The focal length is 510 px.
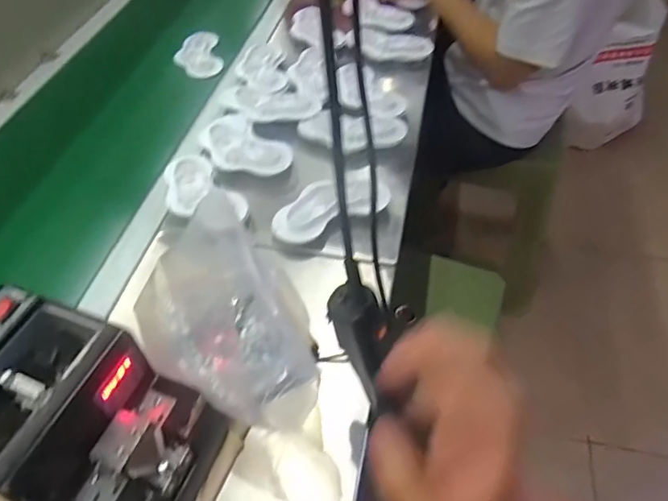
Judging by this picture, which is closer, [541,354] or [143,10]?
[143,10]

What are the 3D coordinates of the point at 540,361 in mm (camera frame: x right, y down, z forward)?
(603, 323, 1513)

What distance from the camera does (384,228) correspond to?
0.65 m

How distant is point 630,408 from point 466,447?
4.550 feet

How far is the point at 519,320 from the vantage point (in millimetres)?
1525

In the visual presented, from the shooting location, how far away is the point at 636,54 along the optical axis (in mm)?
1832

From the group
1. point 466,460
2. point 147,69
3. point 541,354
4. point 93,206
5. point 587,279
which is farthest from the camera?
point 541,354

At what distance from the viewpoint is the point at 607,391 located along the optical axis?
144.2 cm

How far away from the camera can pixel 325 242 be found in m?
0.61

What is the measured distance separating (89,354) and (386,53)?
72.2 cm

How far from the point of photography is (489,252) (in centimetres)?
153.2

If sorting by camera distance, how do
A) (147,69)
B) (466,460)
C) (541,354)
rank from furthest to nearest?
(541,354)
(147,69)
(466,460)

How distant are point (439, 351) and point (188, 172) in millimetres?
492

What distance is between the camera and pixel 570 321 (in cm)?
143.5

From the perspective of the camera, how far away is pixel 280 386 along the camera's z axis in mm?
408

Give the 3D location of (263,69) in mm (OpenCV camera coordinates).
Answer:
(-117, -303, 854)

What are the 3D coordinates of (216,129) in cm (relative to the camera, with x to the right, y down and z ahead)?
(-17.2, -17.7, 74.4)

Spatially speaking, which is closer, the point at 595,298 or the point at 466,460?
the point at 466,460

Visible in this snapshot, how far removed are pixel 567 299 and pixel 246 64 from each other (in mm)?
1060

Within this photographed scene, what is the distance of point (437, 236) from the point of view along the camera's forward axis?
67.43 inches

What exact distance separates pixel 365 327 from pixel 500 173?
109.4 cm
